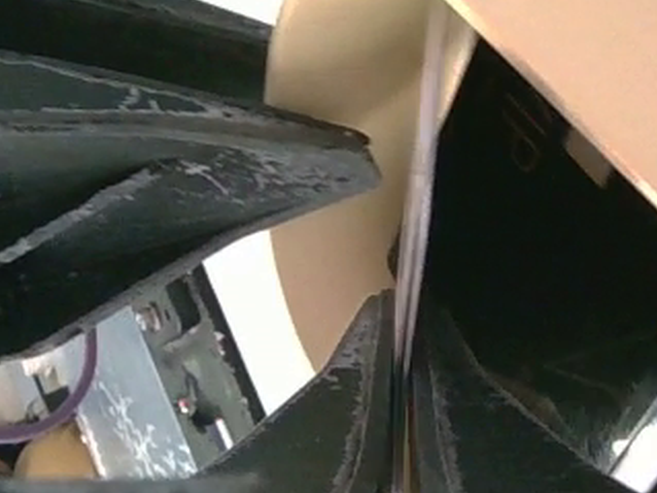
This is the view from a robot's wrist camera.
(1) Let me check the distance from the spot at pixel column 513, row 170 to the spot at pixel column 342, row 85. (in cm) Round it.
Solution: 3
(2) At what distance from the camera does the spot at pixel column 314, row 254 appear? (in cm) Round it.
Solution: 18
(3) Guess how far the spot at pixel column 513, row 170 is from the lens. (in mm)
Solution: 140
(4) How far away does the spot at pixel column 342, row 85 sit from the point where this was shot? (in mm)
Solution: 152
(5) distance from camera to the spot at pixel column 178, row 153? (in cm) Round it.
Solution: 15
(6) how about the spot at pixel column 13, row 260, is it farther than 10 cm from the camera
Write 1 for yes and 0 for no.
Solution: 1
